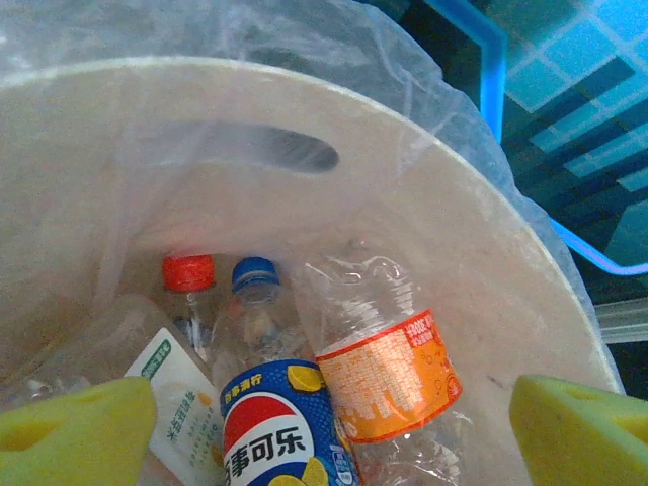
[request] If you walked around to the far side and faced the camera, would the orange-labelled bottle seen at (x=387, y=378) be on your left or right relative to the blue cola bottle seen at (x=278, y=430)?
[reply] Left
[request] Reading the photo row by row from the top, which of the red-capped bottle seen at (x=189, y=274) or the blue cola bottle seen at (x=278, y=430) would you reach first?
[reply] The red-capped bottle
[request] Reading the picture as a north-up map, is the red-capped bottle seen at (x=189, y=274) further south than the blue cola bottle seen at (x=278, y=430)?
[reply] No
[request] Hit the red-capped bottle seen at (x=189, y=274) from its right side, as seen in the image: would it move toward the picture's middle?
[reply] No
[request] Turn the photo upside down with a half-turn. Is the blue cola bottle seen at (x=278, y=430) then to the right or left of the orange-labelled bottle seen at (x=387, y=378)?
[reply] Right
